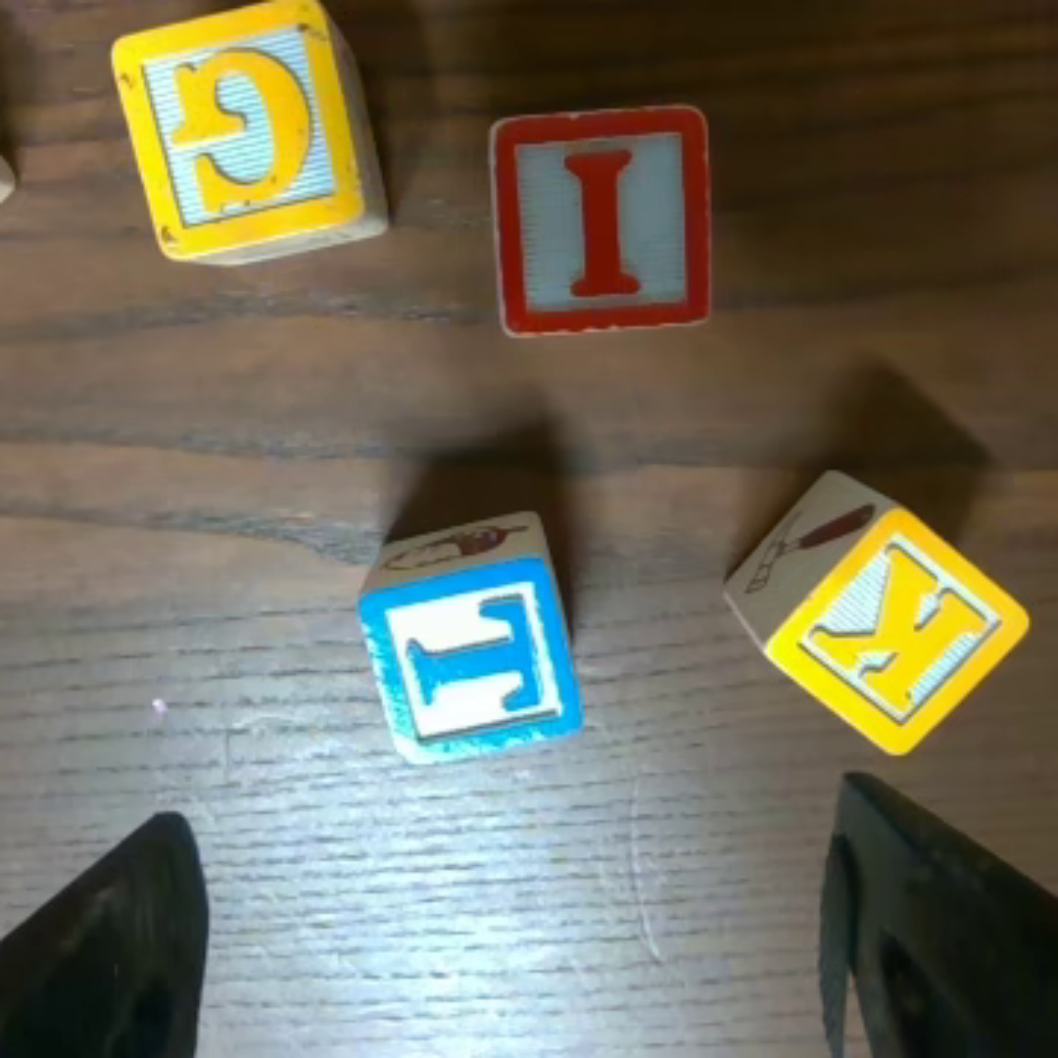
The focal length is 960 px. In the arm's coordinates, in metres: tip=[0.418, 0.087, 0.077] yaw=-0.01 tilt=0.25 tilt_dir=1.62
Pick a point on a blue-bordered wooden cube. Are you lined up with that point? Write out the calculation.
Blue-bordered wooden cube: pixel (459, 601)
Where the gripper would land: (493, 685)
Gap right in the picture ≈ -0.006 m
Gap up in the picture ≈ 0.014 m
Picture right, in the arm's axes = (cos(yaw), sin(yaw)) = (cos(-0.01), sin(-0.01)) = (1.000, -0.010)
Picture up, in the arm's axes = (-sin(yaw), cos(yaw)) = (0.010, 1.000)
Move = gap right × picture right + gap up × picture up = -0.006 × (1.000, -0.010) + 0.014 × (0.010, 1.000) = (-0.006, 0.014) m
Target = tip + move = (0.418, 0.087) + (-0.006, 0.014) = (0.412, 0.101) m
Distance to move = √((-0.006)² + 0.014²) = 0.015 m
Lined up (within 0.02 m)? 0.015 < 0.02, so yes
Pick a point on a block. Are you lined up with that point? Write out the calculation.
Block: pixel (871, 612)
Where the gripper would land: (493, 685)
Gap right in the picture ≈ 0.057 m
Gap up in the picture ≈ 0.013 m
Picture right, in the arm's axes = (cos(yaw), sin(yaw)) = (cos(-0.01), sin(-0.01)) = (1.000, -0.010)
Picture up, in the arm's axes = (-sin(yaw), cos(yaw)) = (0.010, 1.000)
Move = gap right × picture right + gap up × picture up = 0.057 × (1.000, -0.010) + 0.013 × (0.010, 1.000) = (0.057, 0.012) m
Target = tip + move = (0.418, 0.087) + (0.057, 0.012) = (0.475, 0.099) m
Distance to move = √(0.057² + 0.012²) = 0.058 m
Lined up (within 0.02 m)? 0.058 ≥ 0.02, so no
